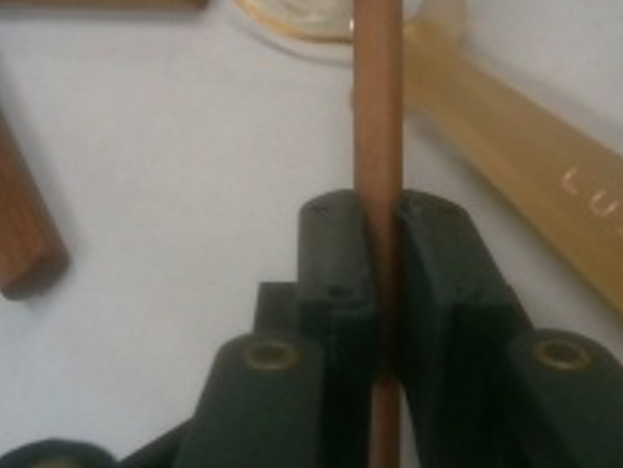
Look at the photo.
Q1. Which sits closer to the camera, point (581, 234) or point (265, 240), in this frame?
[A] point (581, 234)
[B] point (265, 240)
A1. A

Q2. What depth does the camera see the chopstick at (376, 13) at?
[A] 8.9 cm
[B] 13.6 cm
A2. A

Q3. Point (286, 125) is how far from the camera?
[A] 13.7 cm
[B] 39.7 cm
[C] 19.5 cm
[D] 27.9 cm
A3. A

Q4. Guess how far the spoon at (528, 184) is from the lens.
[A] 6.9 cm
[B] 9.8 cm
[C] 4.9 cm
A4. B

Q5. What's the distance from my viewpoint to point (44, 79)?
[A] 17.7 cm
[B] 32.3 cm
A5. A

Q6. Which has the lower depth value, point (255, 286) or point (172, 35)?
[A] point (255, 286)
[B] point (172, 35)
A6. A

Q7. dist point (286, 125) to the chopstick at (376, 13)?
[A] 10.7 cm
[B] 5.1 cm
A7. B

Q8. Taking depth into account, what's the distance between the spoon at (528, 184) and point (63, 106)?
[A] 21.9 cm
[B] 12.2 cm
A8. B

